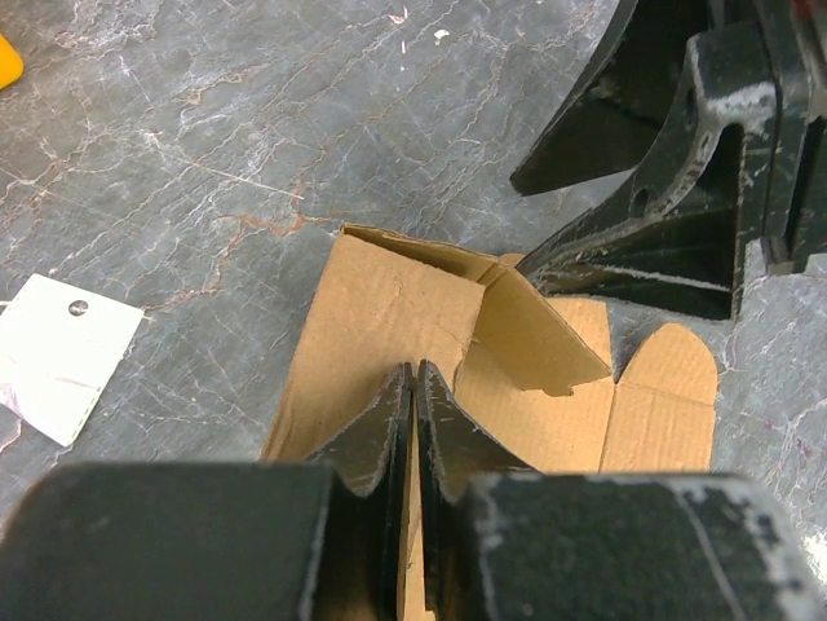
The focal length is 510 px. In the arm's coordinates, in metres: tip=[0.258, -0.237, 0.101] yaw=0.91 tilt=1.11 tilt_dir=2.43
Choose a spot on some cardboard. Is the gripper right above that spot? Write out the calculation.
Cardboard: at (523, 359)
Spot straight below the gripper: (394, 399)
Gap right in the image ≈ 0.053 m
Gap up in the image ≈ 0.015 m
Image right, in the arm's axes = (cos(yaw), sin(yaw)) = (cos(0.91), sin(0.91)) = (0.614, 0.790)
Image up, in the arm's axes = (-sin(yaw), cos(yaw)) = (-0.790, 0.614)
Move = gap right * image right + gap up * image up = 0.053 * (0.614, 0.790) + 0.015 * (-0.790, 0.614) = (0.021, 0.051) m
Target = tip + move = (0.258, -0.237) + (0.021, 0.051) = (0.279, -0.186) m
Length of the move = sqrt(0.021^2 + 0.051^2) = 0.055 m
Lined up (within 0.02 m)? 0.055 >= 0.02, so no
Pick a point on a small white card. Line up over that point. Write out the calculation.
Small white card: at (67, 335)
Spot straight below the gripper: (394, 399)
Gap right in the image ≈ -0.145 m
Gap up in the image ≈ 0.027 m
Image right, in the arm's axes = (cos(yaw), sin(yaw)) = (cos(0.91), sin(0.91)) = (0.614, 0.790)
Image up, in the arm's axes = (-sin(yaw), cos(yaw)) = (-0.790, 0.614)
Move = gap right * image right + gap up * image up = -0.145 * (0.614, 0.790) + 0.027 * (-0.790, 0.614) = (-0.110, -0.098) m
Target = tip + move = (0.258, -0.237) + (-0.110, -0.098) = (0.148, -0.335) m
Length of the move = sqrt((-0.110)^2 + (-0.098)^2) = 0.147 m
Lined up to begin with (within 0.02 m)? 0.147 >= 0.02, so no
